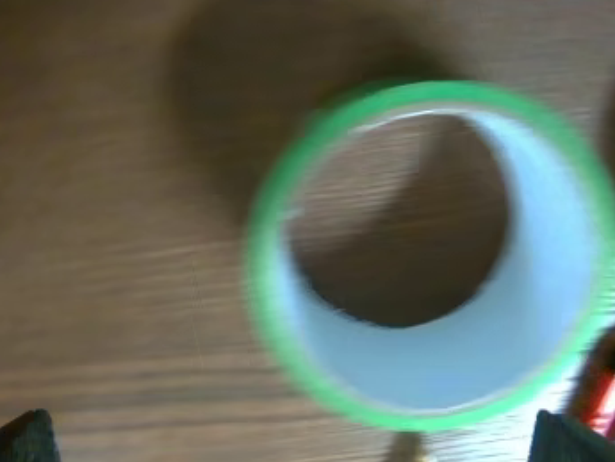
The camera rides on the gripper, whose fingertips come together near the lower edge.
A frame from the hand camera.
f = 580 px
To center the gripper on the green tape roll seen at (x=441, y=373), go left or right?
Right
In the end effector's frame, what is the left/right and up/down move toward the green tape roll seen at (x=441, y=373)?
Right: 4.0 cm / down: 3.6 cm
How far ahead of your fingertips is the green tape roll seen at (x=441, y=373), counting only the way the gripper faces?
Around 6.2 cm
